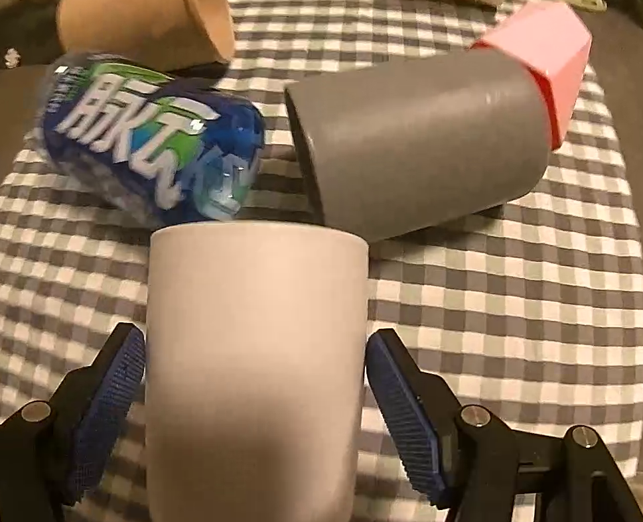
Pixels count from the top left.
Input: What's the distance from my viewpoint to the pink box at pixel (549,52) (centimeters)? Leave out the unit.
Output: 15.0
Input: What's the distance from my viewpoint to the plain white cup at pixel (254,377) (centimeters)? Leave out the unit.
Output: 9.1
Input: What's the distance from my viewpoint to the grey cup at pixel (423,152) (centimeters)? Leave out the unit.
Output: 13.4
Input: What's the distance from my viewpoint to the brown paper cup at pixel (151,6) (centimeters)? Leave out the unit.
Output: 16.5
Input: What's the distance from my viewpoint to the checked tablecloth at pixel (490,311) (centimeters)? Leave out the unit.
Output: 17.2
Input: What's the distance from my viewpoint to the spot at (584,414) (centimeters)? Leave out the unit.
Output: 15.2
